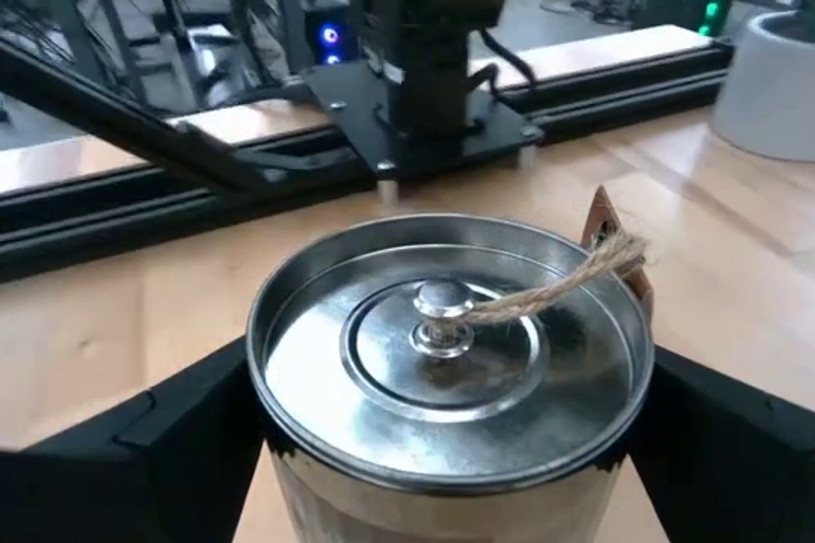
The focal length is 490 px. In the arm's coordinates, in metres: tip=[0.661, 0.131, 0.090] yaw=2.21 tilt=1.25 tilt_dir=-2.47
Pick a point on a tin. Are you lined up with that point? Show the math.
Tin: pixel (450, 355)
Where the gripper would land if lowered straight down: (446, 351)
Gap right in the image ≈ 0.000 m
Gap up in the image ≈ -0.011 m
Image right, in the arm's axes = (cos(yaw), sin(yaw)) = (cos(2.21), sin(2.21)) = (-0.597, 0.803)
Image up, in the arm's axes = (-sin(yaw), cos(yaw)) = (-0.803, -0.597)
Move = gap right × image right + gap up × image up = 0.000 × (-0.597, 0.803) + (-0.011) × (-0.803, -0.597) = (0.009, 0.007) m
Target = tip + move = (0.661, 0.131) + (0.009, 0.007) = (0.670, 0.138) m
Distance to move = √(0.009² + 0.007²) = 0.011 m
Lined up (within 0.02 m)? 0.011 < 0.02, so yes
